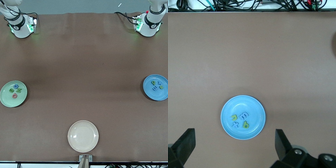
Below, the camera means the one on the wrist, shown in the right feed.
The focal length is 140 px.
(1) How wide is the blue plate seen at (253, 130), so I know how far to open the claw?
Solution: approx. 20.0 cm
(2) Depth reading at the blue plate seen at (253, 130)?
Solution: approx. 61.6 cm
